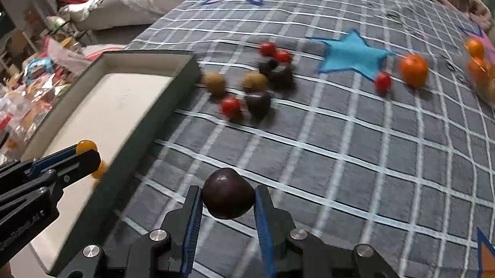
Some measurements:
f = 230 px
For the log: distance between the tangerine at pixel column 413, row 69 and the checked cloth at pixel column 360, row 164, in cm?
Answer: 13.7 centimeters
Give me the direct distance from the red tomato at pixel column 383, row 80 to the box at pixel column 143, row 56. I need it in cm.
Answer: 31.5 centimeters
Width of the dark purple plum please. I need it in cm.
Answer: 2.8 centimeters
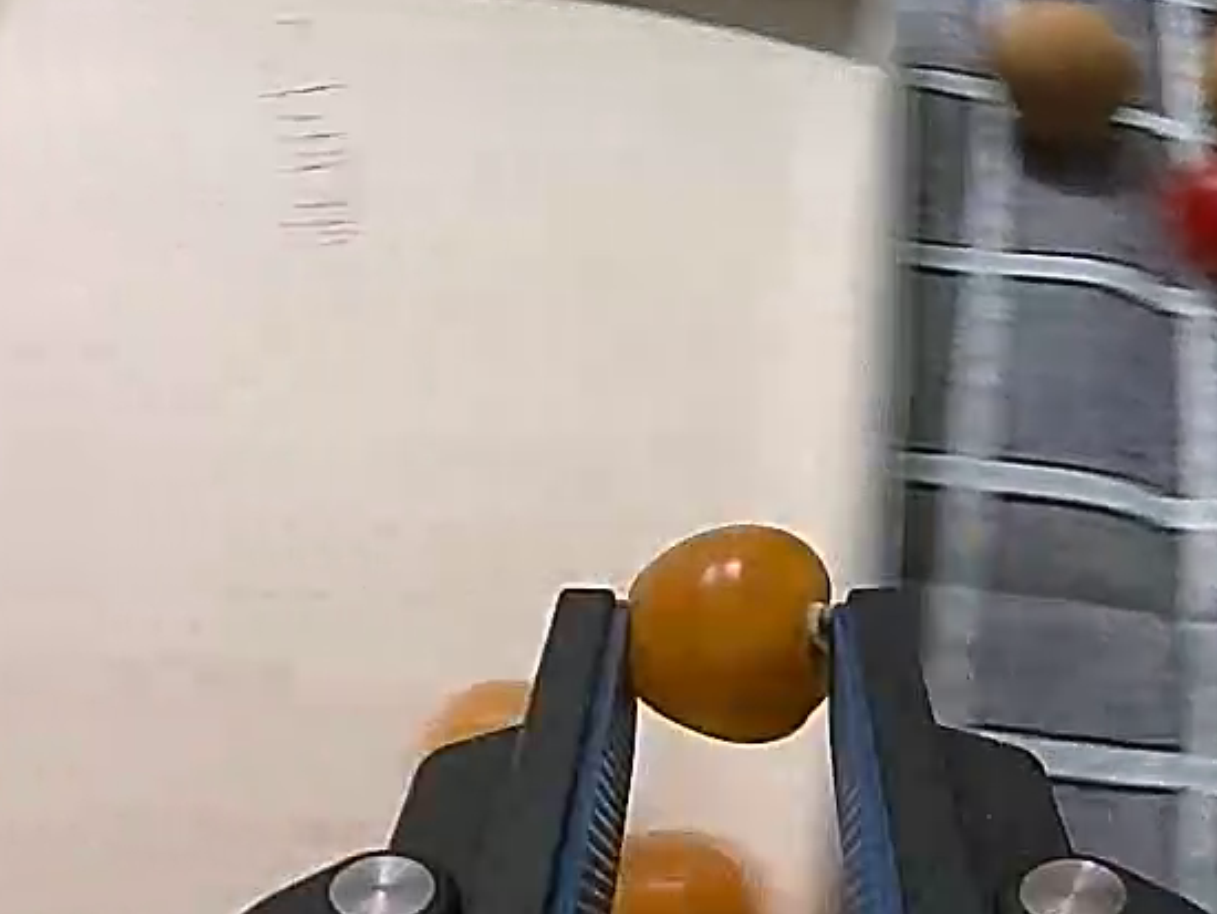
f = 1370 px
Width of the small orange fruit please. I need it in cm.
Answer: 1.7 centimeters
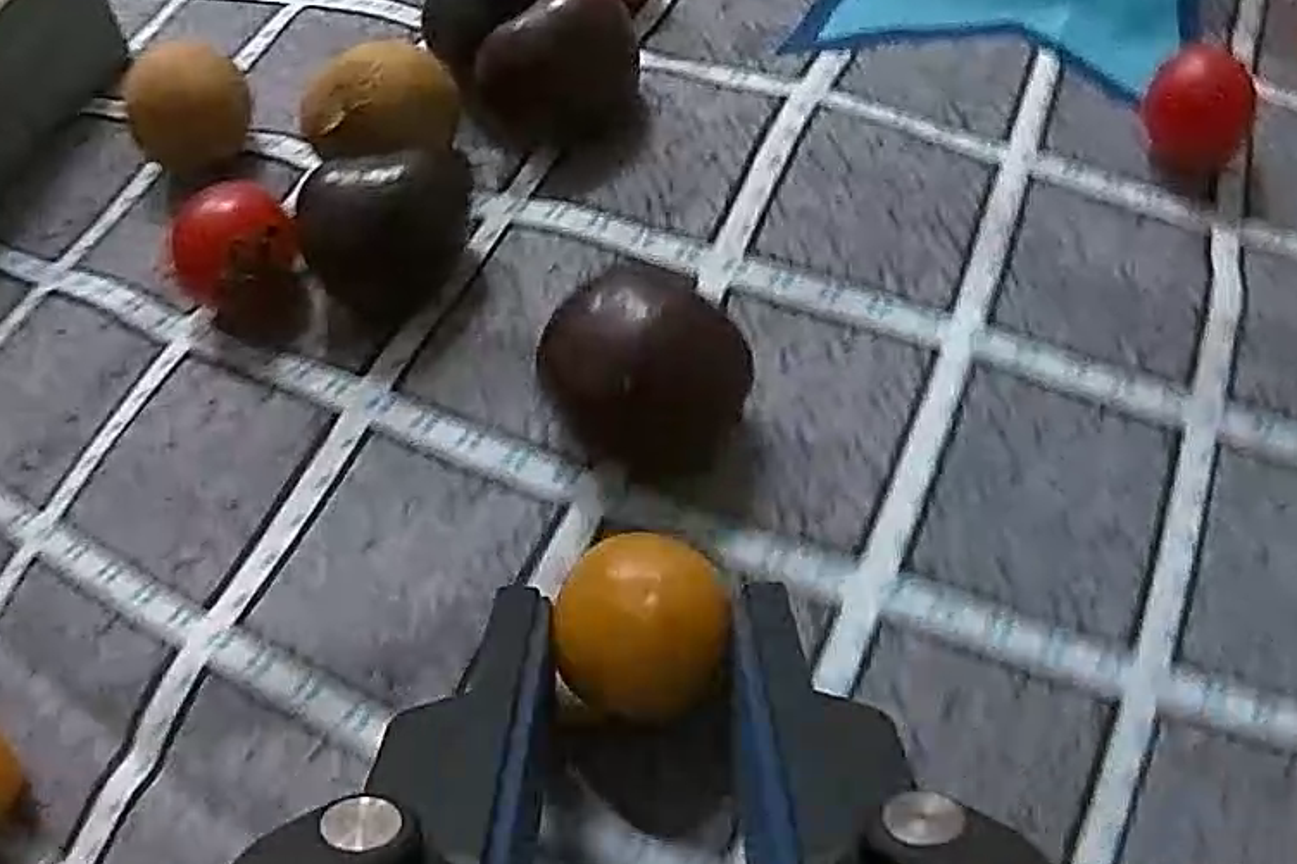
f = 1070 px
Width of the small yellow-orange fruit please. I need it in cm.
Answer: 2.0 centimeters
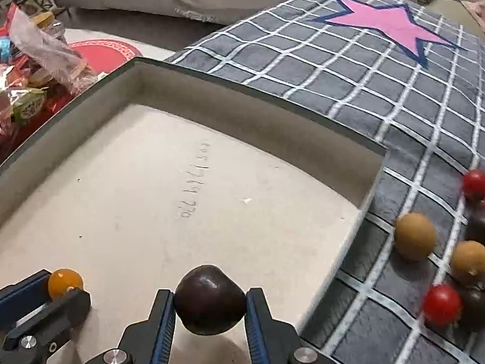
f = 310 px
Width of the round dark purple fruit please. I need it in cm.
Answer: 2.8 centimeters
